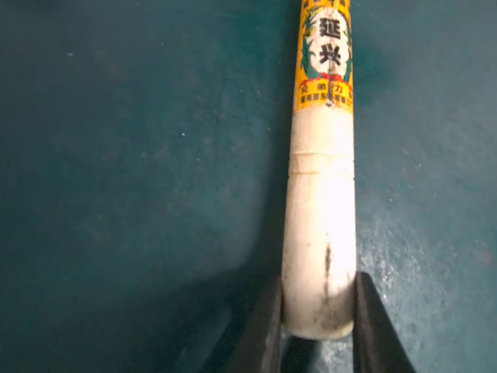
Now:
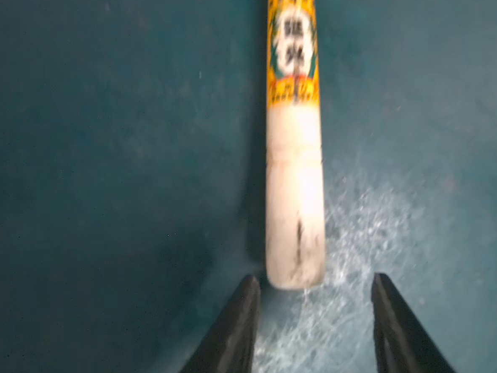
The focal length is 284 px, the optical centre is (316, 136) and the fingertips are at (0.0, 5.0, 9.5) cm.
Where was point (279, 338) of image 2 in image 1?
out of view
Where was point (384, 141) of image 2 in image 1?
[407, 205]
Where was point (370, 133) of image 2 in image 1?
[390, 197]
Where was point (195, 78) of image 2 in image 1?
[177, 137]
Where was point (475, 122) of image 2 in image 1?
out of view
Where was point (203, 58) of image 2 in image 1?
[188, 114]
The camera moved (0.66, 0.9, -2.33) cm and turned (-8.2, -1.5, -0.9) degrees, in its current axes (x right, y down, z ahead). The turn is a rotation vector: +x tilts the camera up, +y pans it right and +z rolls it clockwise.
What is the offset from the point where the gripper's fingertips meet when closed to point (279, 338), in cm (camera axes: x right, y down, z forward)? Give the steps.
Same point in image 1: out of view, so can't triangulate
Estimated depth ≈ 11.9 cm
Right of the camera ≈ -1.6 cm
Down from the camera ≈ 7.9 cm
From the fingertips = (right, down, depth) - fingertips = (-1.6, 7.9, 11.9) - (0.0, 5.0, 9.5) = (-1.6, 2.9, 2.4) cm
Would closing now pinch that exact spot? no
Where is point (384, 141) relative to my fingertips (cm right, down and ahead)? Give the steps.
Same point in image 1: (407, 205)
Lens distortion: small
With the camera's turn undone = (407, 205) rotated by (8.2, 1.5, 0.9) degrees = (412, 165)
Shift in x = 412 - 384 = 28 px
Pixels from centre = 412 - 316 = 96 px
Depth = (focal length · move right - pixels from centre · move ahead) / shift = (284 · 0.66 - 96 · (-2.33)) / 28 = (187.44 - (-223.68)) / 28 = 411.12 / 28 = 14.7 cm
Right of the camera = (x - centre x) · depth / focal length = (384 - 316) · 14.7 / 284 = 3.5 cm
Down from the camera = (y - centre y) · depth / focal length = (141 - 136) · 14.7 / 284 = 0.3 cm
From the fingertips = (right, down, depth) - fingertips = (3.5, 0.3, 14.7) - (0.0, 5.0, 9.5) = (3.5, -4.7, 5.2) cm
Would closing now pinch that exact spot? no
